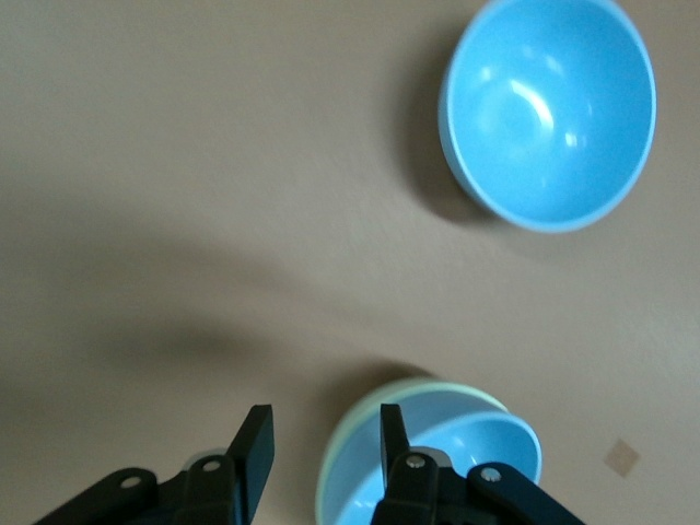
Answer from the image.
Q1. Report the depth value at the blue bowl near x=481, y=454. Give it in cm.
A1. around 27.8cm

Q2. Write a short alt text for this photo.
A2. A black gripper above a plain beige surface with a few blue and pale green bowls on it.

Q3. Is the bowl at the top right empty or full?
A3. Empty

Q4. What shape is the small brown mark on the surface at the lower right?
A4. It is roughly a square turned on its corner, like a diamond.

